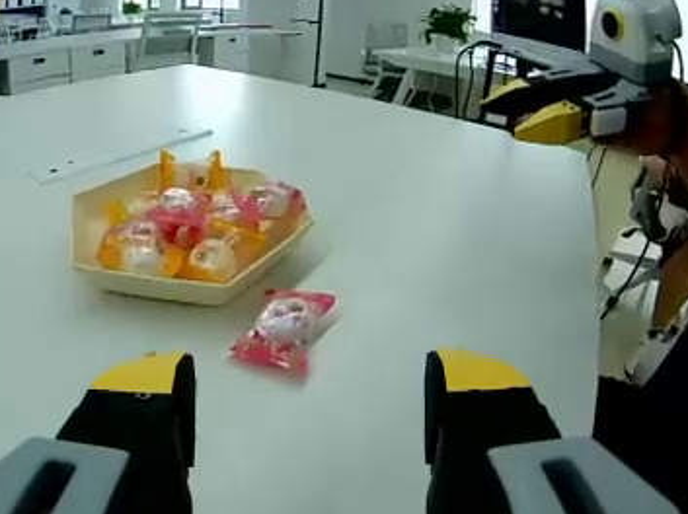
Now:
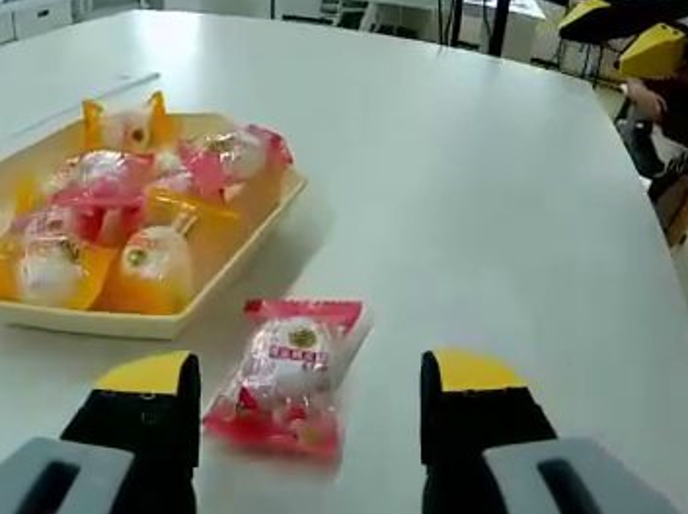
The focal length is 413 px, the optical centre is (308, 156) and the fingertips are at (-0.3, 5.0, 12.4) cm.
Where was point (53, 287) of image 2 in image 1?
[151, 266]
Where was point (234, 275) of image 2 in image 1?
[260, 272]
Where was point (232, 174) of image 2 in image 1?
[265, 213]
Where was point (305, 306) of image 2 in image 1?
[302, 293]
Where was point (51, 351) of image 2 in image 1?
[132, 314]
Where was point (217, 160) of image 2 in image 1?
[255, 203]
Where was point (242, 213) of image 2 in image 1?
[268, 237]
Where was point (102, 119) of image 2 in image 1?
[174, 166]
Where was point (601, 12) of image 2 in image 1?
[520, 91]
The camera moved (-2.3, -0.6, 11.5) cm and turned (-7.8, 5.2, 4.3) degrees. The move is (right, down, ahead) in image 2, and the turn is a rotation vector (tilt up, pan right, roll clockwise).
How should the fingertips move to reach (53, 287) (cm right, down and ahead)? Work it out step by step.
Same point in image 1: (151, 266)
Lens distortion: too large to triangulate
Estimated depth ≈ 13.5 cm
Right of the camera ≈ -10.2 cm
Down from the camera ≈ 5.2 cm
Offset = (right, down, depth) − fingertips = (-10.2, 5.2, 13.5) − (-0.3, 5.0, 12.4) = (-9.9, 0.2, 1.1) cm
Between the fingers? no
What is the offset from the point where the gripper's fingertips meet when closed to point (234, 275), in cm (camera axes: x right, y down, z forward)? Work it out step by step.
Same point in image 1: (260, 272)
Lens distortion: small
With the camera's turn undone = (260, 272) rotated by (7.8, -5.2, -4.3) degrees = (230, 219)
Parallax in y = 219 − 275 = -56 px
Pixels from centre = 219 − 156 = 63 px
Depth = (focal length × move down − pixels from centre × move ahead) ÷ parallax = (413 × (-0.6) − 63 × 11.5) ÷ (-56) = (-247.8 − 724.5) ÷ (-56) = -972.3 ÷ (-56) = 17.4 cm
Right of the camera ≈ -3.3 cm
Down from the camera ≈ 5.3 cm
Offset = (right, down, depth) − fingertips = (-3.3, 5.3, 17.4) − (-0.3, 5.0, 12.4) = (-3.0, 0.3, 5.0) cm
Between the fingers? no
